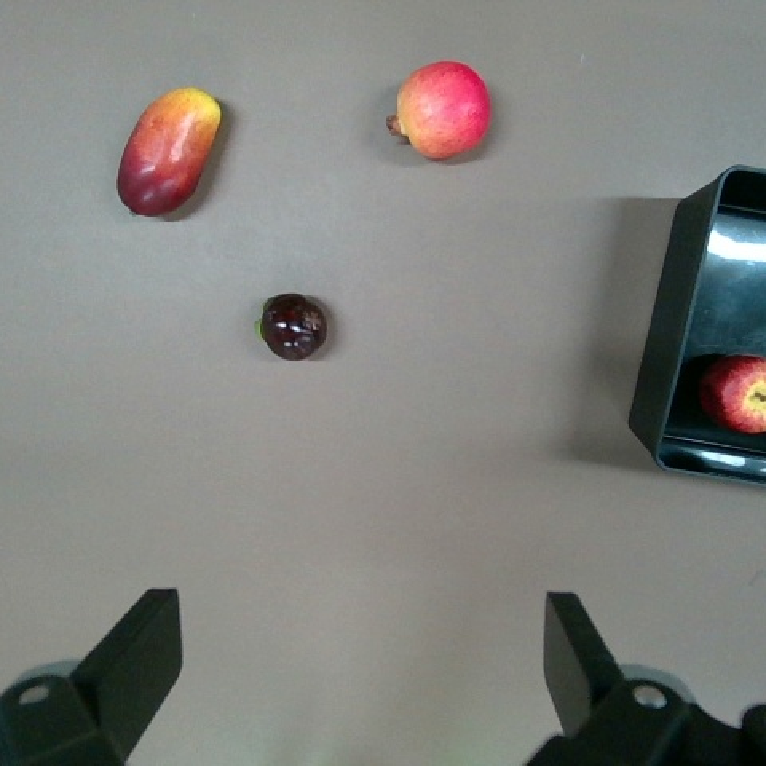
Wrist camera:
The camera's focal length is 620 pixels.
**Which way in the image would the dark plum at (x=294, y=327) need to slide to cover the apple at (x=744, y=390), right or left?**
right

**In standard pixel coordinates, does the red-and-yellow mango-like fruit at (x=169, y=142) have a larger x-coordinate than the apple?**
no

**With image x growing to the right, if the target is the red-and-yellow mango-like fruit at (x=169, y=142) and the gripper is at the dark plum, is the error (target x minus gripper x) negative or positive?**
negative

